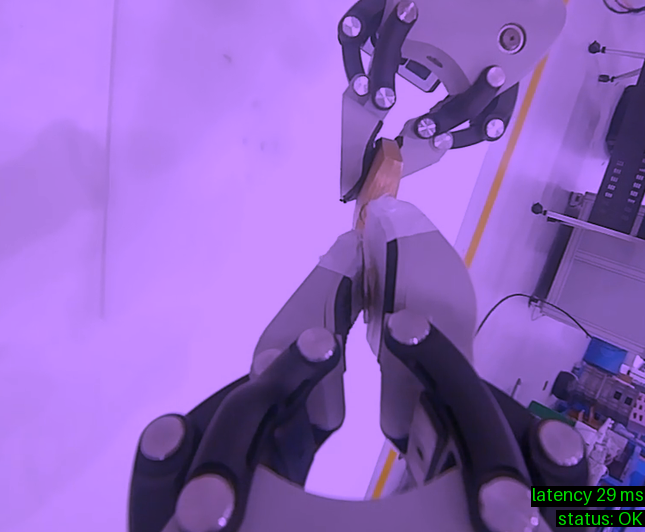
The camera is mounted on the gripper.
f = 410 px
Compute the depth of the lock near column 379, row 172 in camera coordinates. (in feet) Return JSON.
{"result_ft": 0.5}
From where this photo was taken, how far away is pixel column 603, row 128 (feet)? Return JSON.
{"result_ft": 10.3}
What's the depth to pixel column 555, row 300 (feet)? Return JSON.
{"result_ft": 9.9}
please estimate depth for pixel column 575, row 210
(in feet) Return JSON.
{"result_ft": 10.1}
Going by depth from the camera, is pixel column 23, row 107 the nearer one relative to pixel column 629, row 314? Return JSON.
{"result": true}
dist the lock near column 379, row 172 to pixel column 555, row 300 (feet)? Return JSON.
{"result_ft": 11.1}
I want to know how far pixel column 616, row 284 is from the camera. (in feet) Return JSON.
{"result_ft": 9.1}
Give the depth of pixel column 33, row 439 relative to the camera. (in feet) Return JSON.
{"result_ft": 1.0}
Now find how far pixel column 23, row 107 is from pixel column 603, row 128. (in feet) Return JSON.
{"result_ft": 13.0}
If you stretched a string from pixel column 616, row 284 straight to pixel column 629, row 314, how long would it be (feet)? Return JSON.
{"result_ft": 0.7}
